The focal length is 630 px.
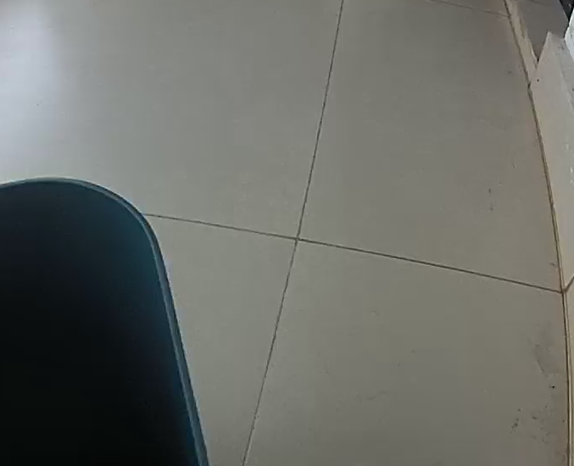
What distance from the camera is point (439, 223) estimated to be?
2.291ft

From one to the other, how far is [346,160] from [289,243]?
0.503 ft

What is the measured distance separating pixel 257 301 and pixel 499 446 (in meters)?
0.27

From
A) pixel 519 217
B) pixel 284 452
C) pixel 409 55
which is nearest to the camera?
pixel 284 452

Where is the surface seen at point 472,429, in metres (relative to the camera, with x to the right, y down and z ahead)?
(0.170, 0.168, 0.531)

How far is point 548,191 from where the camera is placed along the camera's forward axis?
754mm

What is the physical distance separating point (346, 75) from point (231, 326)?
17.76 inches

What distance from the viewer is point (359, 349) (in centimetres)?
58.1

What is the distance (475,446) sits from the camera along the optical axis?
20.49 inches

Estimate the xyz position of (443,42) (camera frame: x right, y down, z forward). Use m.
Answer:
(0.257, -0.310, 0.973)

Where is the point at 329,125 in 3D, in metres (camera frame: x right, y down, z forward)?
(0.056, -0.137, 0.801)

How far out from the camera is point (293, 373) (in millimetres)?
559

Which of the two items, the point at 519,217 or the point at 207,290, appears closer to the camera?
the point at 207,290

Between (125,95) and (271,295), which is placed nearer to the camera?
(271,295)

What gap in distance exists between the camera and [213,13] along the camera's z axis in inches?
39.07

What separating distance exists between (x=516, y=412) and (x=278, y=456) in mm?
227

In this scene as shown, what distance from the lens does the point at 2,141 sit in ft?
2.48

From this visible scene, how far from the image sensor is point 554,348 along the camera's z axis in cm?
59.6

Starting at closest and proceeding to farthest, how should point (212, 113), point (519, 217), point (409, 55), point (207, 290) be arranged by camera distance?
point (207, 290) → point (519, 217) → point (212, 113) → point (409, 55)

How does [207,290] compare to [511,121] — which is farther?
[511,121]

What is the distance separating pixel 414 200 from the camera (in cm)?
72.0

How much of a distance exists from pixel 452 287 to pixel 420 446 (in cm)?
18.3

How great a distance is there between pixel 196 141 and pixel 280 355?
313mm
